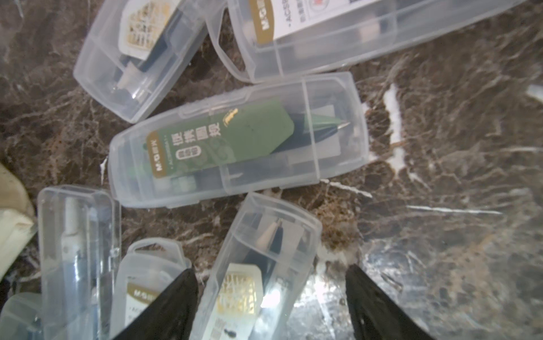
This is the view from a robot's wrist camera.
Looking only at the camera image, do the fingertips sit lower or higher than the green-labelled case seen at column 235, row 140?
lower
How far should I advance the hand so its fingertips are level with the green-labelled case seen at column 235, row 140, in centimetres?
2.1 centimetres
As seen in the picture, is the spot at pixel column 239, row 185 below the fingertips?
no
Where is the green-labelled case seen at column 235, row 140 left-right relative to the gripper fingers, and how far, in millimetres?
left 17 millimetres
